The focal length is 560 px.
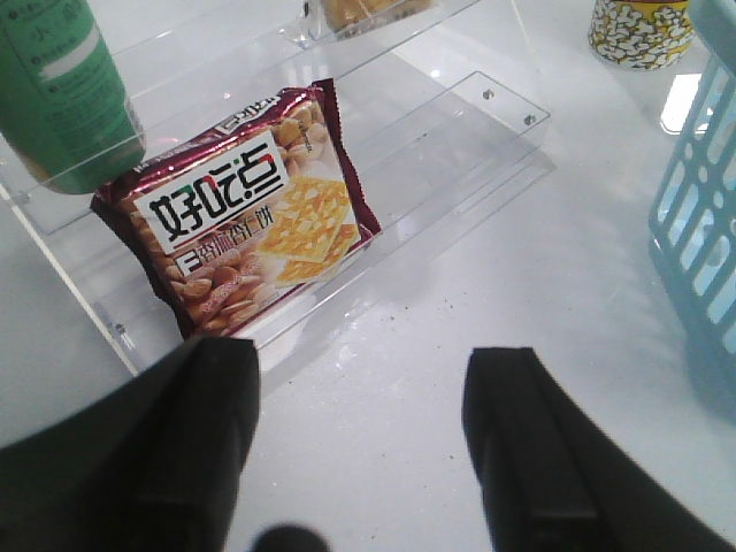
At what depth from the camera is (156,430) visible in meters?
0.084

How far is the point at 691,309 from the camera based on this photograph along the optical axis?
35.3cm

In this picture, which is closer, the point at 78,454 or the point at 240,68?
the point at 78,454

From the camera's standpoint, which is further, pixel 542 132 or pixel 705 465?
pixel 542 132

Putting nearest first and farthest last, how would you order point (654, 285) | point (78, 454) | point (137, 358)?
point (78, 454), point (137, 358), point (654, 285)

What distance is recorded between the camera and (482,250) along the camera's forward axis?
15.94 inches

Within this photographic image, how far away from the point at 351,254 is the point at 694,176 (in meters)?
0.212

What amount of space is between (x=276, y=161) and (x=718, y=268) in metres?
0.254

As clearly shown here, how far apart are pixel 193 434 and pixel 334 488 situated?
0.814 feet

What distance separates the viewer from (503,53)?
54.2cm

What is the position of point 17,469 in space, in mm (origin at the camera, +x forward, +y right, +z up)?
(69, -43, -27)

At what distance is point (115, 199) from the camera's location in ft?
0.909

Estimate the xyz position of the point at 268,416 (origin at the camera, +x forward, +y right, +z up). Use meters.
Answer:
(0.336, -0.060, -0.099)

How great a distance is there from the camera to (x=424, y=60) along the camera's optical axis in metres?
0.540

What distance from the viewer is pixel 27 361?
36.3 centimetres

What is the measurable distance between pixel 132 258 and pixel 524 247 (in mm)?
283

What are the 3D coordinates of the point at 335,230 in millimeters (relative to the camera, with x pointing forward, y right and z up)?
(362, -22, 13)

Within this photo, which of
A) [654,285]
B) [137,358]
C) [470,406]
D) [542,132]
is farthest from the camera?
[542,132]

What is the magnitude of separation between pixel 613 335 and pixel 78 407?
334 mm

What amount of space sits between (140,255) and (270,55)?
0.319 m

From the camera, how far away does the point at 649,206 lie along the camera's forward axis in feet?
1.390

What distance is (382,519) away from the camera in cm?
30.1

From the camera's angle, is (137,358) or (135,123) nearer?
(135,123)
